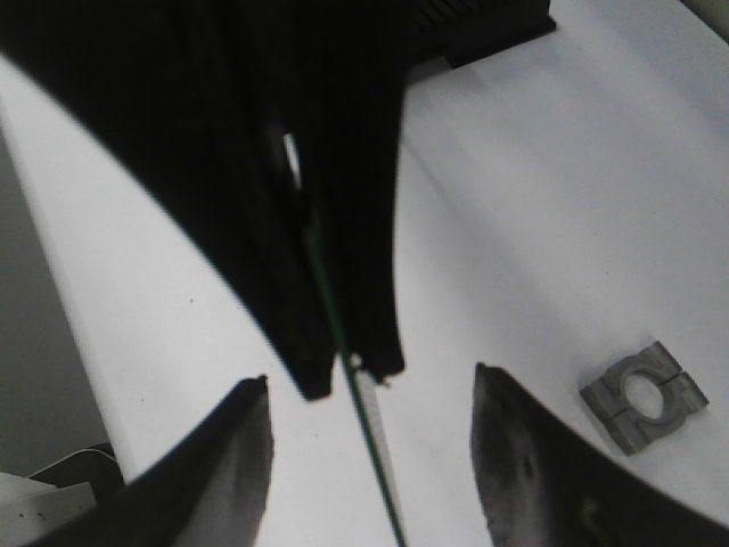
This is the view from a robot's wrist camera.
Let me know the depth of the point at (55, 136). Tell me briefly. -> Close to 352 mm.
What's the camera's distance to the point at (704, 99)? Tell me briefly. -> About 397 mm from the camera.
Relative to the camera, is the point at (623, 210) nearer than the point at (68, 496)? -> yes
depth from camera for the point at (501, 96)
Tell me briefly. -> Estimated at 390 mm.
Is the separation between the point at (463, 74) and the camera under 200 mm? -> no
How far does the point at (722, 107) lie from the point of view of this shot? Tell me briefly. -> Roughly 395 mm from the viewpoint.
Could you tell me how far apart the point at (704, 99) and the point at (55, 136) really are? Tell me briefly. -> ~435 mm
